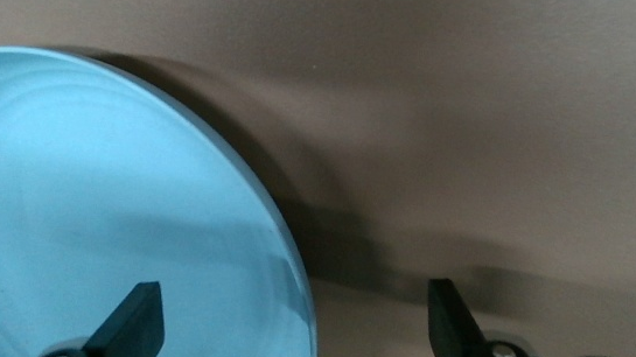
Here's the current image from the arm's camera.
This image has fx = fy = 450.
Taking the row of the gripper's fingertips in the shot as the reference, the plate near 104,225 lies above it.
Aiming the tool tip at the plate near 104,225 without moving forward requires 8 centimetres left and 1 centimetre up.
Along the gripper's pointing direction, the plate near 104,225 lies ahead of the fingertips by 3 centimetres.
